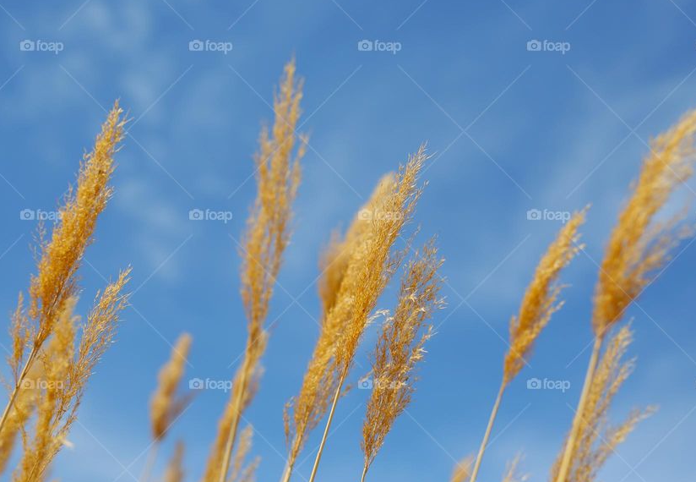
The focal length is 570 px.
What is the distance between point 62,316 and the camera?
13.2ft

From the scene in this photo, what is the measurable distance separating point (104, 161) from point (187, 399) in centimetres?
510

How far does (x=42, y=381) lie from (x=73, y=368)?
28 cm

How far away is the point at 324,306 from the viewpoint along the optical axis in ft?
16.2

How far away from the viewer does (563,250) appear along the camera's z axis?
3.79 metres

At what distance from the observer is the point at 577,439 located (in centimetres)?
277

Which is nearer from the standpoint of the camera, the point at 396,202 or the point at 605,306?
the point at 605,306

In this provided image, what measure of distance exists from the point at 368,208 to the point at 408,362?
220cm

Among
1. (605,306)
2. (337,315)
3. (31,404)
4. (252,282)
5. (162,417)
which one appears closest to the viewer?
(605,306)

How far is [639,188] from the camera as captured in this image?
9.15 ft

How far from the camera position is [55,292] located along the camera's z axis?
12.7 ft

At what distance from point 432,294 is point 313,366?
961 millimetres

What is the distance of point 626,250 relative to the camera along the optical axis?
2.78 m

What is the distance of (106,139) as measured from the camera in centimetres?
405

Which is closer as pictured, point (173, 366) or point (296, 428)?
point (296, 428)

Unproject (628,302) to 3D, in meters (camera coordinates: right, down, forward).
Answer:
(1.39, 0.30, 2.78)

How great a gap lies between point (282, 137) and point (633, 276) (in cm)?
216

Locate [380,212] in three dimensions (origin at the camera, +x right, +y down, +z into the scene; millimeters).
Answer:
(227, -196, 3920)

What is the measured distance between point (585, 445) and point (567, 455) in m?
0.23

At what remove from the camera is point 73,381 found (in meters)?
3.78

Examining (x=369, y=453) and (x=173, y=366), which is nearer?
(x=369, y=453)

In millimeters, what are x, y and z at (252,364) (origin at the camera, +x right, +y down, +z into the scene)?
(-587, 767, 3528)

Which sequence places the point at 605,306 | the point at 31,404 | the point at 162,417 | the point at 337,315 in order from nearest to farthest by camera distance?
the point at 605,306
the point at 337,315
the point at 31,404
the point at 162,417
